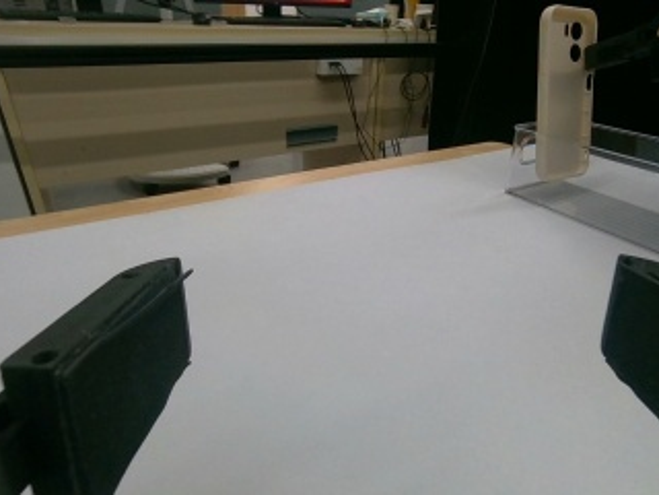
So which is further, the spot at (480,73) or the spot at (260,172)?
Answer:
The spot at (260,172).
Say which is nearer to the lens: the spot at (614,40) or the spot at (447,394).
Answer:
The spot at (447,394).
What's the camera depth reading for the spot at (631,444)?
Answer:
19.8cm.
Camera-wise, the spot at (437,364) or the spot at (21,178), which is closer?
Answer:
The spot at (437,364).
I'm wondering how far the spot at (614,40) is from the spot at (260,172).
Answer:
197.6cm.
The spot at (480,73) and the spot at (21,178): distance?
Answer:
140.2cm.
